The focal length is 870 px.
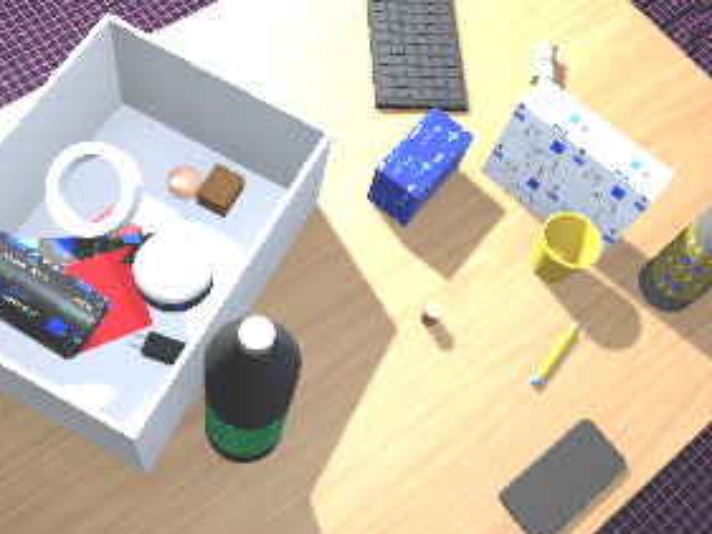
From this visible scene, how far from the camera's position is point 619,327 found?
1123mm

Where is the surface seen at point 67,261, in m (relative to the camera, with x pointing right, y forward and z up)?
(-0.314, 0.943, 0.006)

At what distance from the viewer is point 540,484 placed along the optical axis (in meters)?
1.01

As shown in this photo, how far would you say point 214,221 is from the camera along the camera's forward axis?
3.594ft

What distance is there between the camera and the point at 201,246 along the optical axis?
935mm

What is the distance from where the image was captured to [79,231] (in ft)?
3.07

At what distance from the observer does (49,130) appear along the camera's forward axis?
1.00 m

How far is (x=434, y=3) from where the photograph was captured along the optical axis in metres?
1.28

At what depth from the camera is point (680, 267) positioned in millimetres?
1057

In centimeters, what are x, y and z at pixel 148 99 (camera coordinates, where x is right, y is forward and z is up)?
(-26.7, 110.8, 21.6)

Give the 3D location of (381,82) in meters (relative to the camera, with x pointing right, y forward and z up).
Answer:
(0.035, 1.209, 0.260)

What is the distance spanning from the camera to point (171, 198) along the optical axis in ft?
3.61
